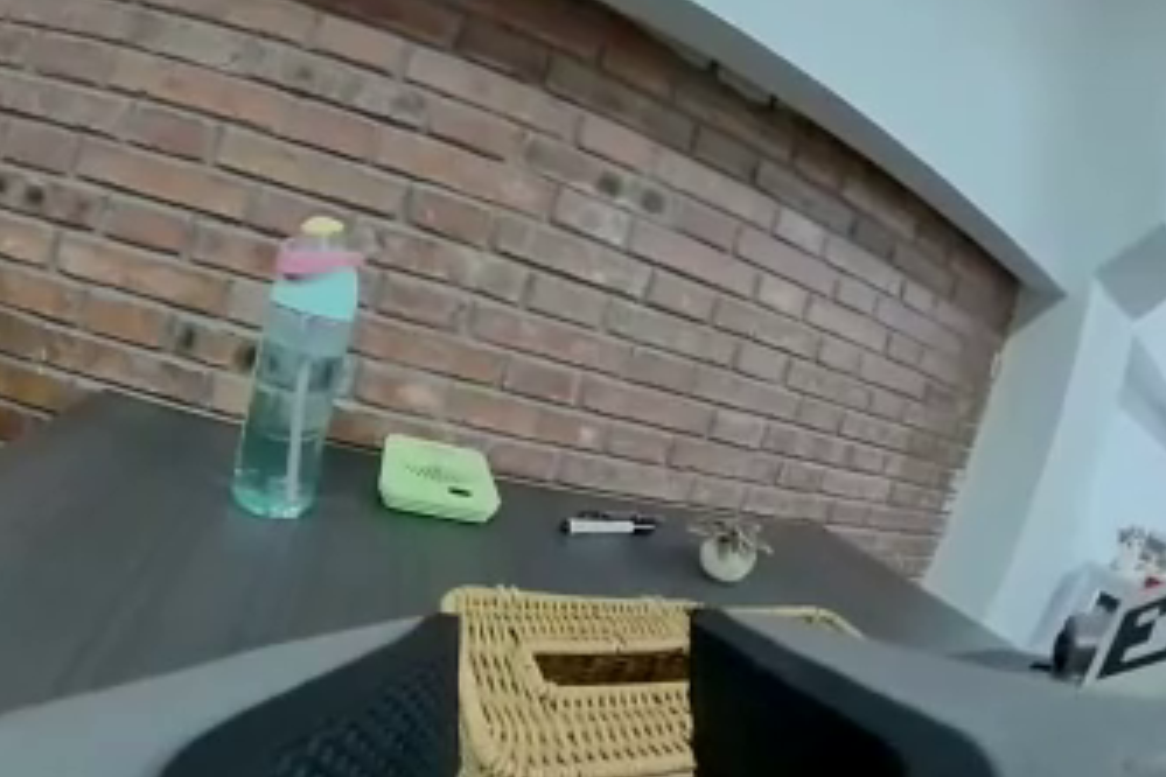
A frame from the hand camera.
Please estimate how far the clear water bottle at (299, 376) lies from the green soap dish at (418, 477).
192 mm

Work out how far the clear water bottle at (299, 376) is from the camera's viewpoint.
429 mm

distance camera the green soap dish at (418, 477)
565 mm

